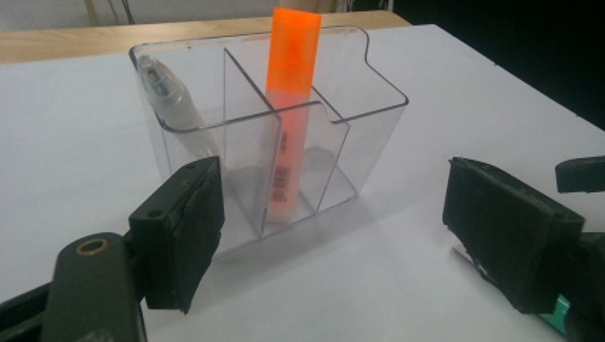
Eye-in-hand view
- sensor-to-organiser @ column 271, row 128 distance (mm): 122
- camera proximity the surface at column 311, row 27 vs the surface at column 377, row 59: surface at column 311, row 27
- deeper object, the surface at column 401, row 77 vs the white pen @ column 174, row 100: surface at column 401, row 77
